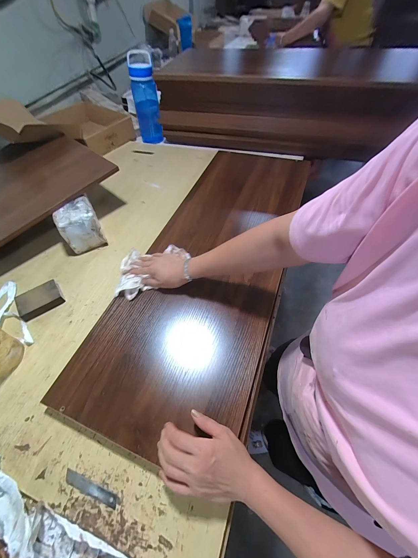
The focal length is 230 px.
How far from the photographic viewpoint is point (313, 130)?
0.902 m

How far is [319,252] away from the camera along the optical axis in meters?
0.297

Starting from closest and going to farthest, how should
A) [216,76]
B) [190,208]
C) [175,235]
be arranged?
[175,235] < [190,208] < [216,76]

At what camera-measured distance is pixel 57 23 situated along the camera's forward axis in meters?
1.156

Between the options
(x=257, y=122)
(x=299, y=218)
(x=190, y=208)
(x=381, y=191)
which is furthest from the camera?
(x=257, y=122)

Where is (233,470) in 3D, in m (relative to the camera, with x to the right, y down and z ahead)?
(0.032, 0.263, 0.294)

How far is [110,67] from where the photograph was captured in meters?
1.392

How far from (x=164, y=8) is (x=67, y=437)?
2534 mm

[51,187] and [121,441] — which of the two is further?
[51,187]

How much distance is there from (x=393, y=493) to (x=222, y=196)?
29.65 inches

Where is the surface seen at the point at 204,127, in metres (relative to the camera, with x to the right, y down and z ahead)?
(-0.025, -0.607, 0.987)

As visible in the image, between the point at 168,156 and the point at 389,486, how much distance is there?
1.112m

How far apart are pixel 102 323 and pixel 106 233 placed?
13.28 inches

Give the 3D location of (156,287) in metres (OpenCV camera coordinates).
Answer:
(-0.128, 0.023, 0.541)

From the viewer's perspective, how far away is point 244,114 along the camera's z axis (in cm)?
90.7

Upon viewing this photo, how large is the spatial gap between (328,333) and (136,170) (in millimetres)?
918

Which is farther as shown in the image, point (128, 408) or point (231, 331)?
point (231, 331)

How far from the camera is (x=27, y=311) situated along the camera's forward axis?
51.7 centimetres

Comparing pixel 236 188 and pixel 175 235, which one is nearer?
pixel 175 235

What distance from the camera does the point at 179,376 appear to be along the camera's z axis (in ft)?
1.381

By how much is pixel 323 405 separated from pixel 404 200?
25.9 centimetres

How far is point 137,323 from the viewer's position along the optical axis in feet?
1.609

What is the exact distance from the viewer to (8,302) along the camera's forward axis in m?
0.559
